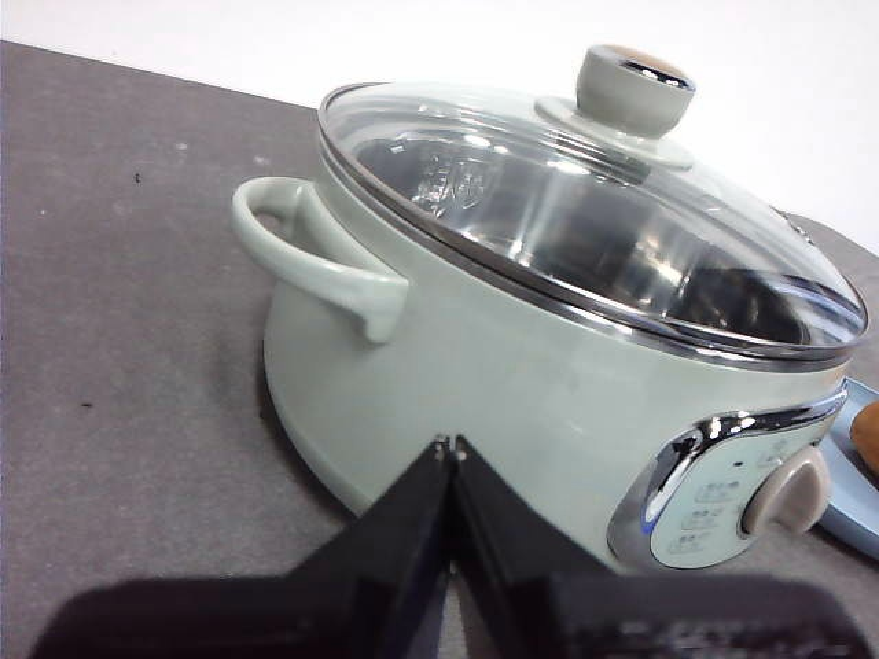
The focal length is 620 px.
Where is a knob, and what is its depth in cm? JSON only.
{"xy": [791, 497], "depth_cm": 23.2}
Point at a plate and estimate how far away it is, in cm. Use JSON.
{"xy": [849, 518], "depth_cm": 34.4}
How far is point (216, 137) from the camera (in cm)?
55.8
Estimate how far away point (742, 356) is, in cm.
19.2
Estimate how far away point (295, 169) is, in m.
0.555
